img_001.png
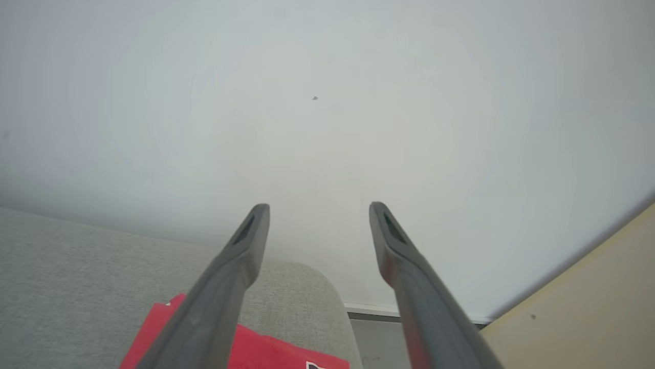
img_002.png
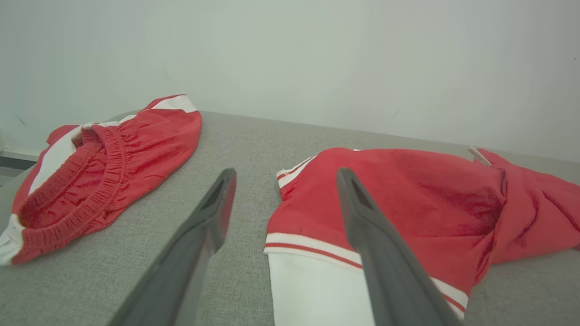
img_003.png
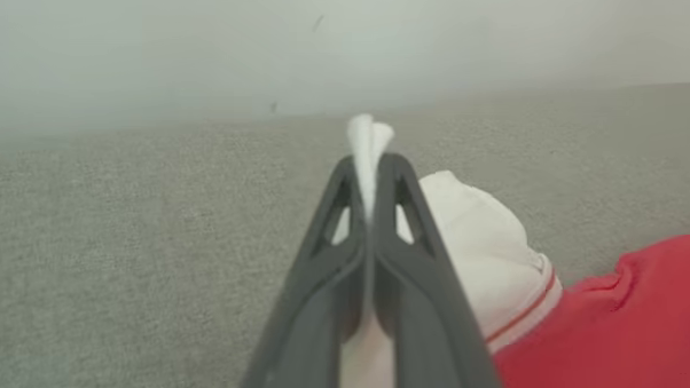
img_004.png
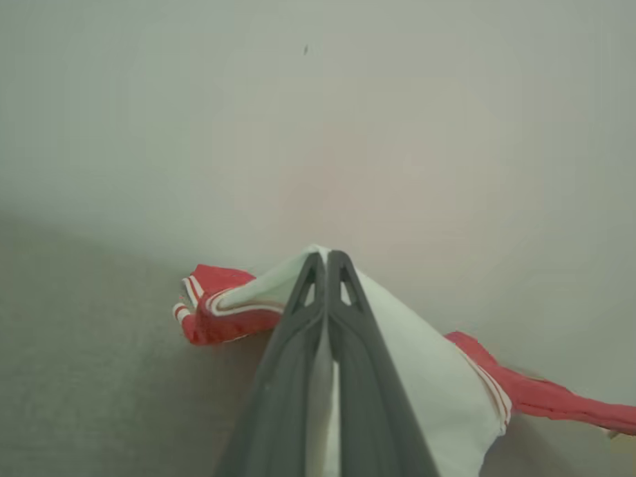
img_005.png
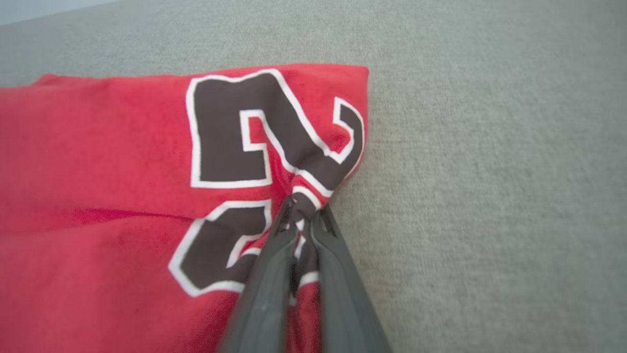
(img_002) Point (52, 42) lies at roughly 0.560 m from the camera.
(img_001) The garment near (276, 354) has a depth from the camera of 0.220 m.
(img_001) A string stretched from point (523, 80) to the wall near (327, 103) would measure 0.284 m.
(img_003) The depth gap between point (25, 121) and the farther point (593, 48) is 0.209 m.
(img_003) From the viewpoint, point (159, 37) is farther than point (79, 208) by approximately 0.163 m.
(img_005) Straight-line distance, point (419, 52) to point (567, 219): 0.114 m.
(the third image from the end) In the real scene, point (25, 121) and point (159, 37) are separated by 0.118 m, point to point.
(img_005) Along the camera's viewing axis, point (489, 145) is 0.106 m out.
